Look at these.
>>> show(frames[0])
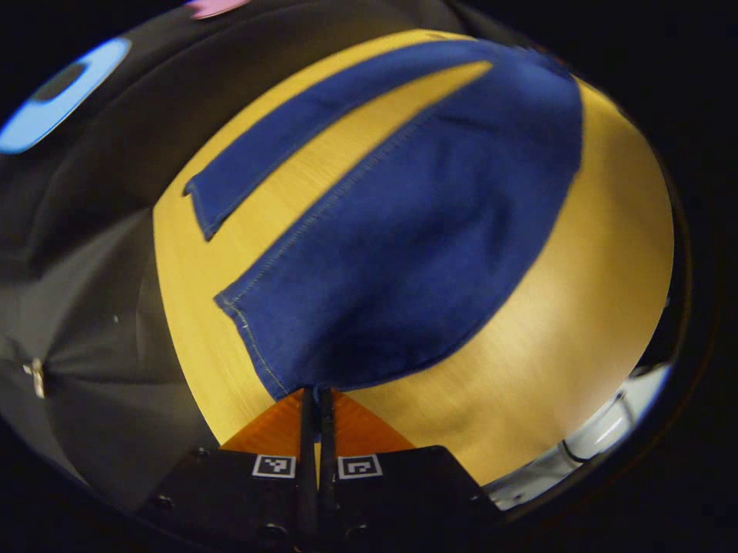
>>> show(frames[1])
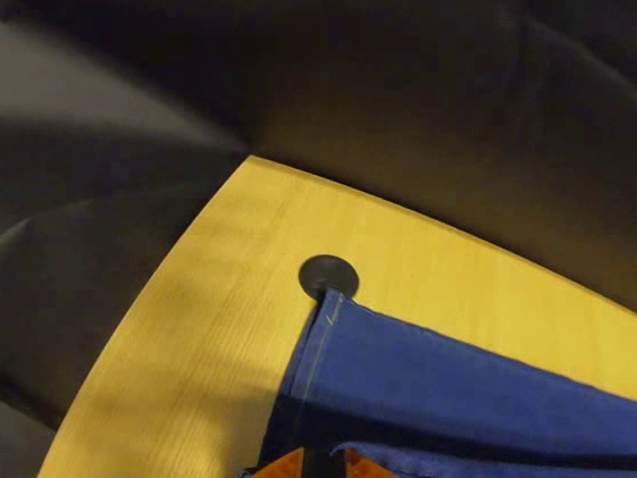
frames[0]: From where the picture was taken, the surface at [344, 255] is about 17.9 centimeters away.
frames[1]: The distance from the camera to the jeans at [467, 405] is 21.9 centimeters.
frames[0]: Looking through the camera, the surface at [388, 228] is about 17.1 centimeters away.
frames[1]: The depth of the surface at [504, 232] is 31.5 centimeters.
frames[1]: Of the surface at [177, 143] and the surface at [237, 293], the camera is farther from the surface at [177, 143].
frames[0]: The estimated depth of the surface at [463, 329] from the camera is 14.1 centimeters.
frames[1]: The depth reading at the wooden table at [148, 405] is 18.9 centimeters.
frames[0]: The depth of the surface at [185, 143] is 32.5 centimeters.
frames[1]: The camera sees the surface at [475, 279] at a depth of 30.1 centimeters.
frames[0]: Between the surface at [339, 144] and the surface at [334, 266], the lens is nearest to the surface at [334, 266].
